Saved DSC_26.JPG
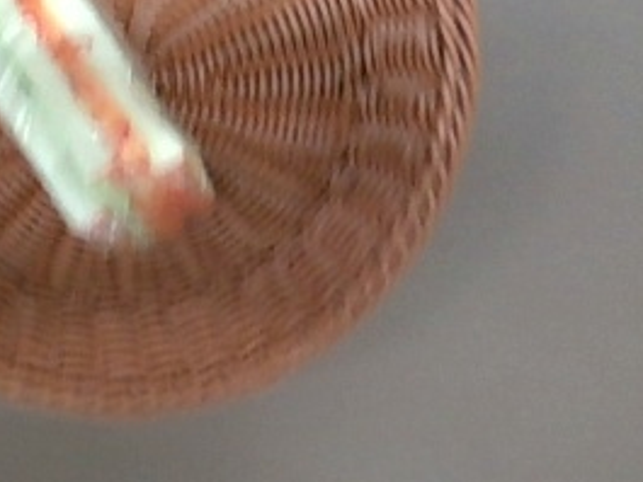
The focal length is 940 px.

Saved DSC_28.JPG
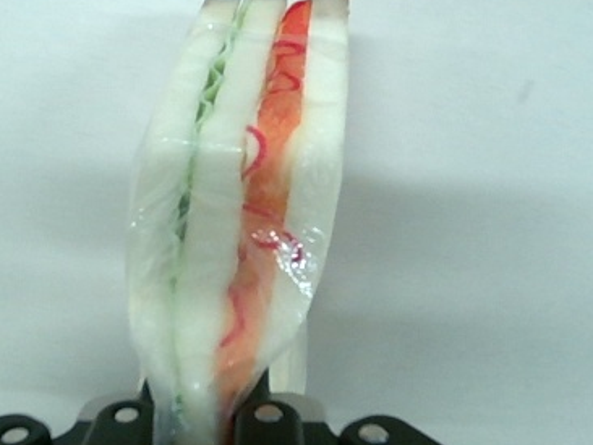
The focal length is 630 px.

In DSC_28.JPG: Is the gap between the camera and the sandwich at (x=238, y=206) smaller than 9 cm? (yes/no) no
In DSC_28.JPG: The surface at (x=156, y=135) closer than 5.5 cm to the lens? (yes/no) no
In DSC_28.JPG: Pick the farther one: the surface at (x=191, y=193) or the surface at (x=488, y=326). the surface at (x=488, y=326)
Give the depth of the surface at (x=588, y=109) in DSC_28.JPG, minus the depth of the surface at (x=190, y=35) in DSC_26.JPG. -15.2 cm
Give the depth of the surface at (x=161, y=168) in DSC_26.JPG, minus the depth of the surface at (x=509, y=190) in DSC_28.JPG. 5.0 cm
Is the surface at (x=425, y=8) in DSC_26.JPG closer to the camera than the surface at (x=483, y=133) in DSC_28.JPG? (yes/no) no
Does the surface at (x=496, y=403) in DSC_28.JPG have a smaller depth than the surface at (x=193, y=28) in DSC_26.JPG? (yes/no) yes
